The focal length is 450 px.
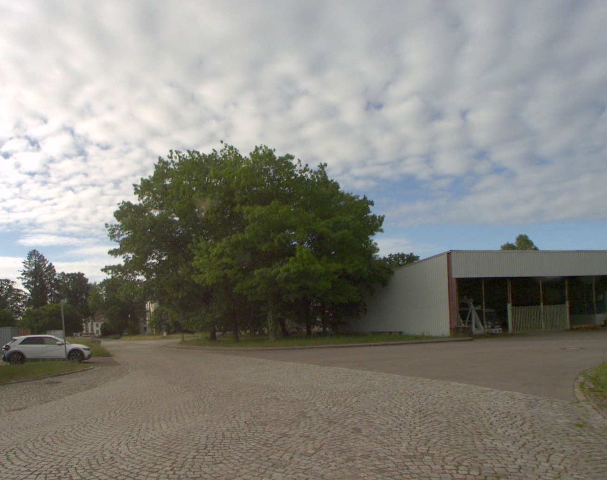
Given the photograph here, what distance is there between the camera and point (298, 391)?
31.8 feet

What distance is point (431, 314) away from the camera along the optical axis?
33646 mm

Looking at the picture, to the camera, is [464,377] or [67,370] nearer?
[464,377]

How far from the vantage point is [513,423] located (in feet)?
22.6

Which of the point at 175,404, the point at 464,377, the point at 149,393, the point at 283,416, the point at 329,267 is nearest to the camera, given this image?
the point at 283,416

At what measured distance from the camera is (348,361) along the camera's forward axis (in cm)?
1709

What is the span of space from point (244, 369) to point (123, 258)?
27096 mm

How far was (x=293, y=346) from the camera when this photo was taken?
2929 cm

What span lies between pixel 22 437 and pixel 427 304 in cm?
3107

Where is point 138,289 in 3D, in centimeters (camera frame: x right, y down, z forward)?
(-1469, 406, 3820)

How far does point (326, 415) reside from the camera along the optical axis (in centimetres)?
720

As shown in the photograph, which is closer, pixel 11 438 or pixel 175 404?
pixel 11 438

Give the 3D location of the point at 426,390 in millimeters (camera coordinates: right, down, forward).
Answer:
(2431, 3037, 9611)

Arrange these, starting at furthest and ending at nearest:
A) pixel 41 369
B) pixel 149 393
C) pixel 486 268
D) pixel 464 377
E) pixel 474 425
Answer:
pixel 486 268 → pixel 41 369 → pixel 464 377 → pixel 149 393 → pixel 474 425

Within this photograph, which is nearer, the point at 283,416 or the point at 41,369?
the point at 283,416

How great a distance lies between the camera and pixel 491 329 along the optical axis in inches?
1348

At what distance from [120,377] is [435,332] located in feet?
78.1

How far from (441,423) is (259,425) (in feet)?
8.37

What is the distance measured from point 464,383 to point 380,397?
8.44ft

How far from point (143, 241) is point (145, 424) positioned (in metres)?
30.2

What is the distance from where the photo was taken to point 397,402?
823 centimetres

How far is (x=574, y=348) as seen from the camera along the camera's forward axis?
1956 centimetres

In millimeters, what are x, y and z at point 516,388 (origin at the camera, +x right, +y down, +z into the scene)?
(4142, 2999, 9898)
